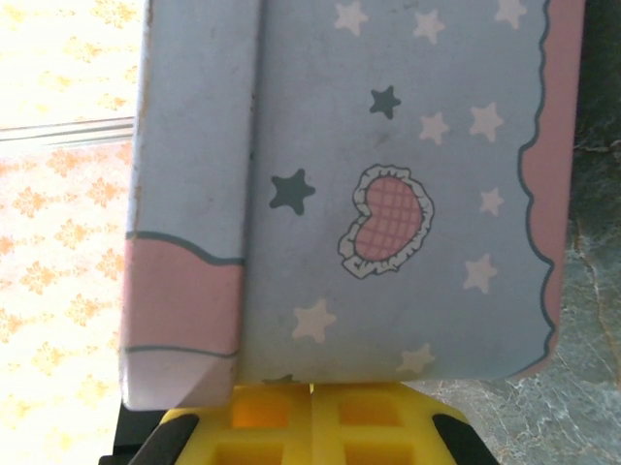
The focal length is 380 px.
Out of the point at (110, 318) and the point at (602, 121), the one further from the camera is the point at (110, 318).
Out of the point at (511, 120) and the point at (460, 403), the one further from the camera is the point at (460, 403).
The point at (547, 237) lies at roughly 72 mm from the camera.
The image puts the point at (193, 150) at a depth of 64 mm.
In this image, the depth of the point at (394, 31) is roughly 68 mm.
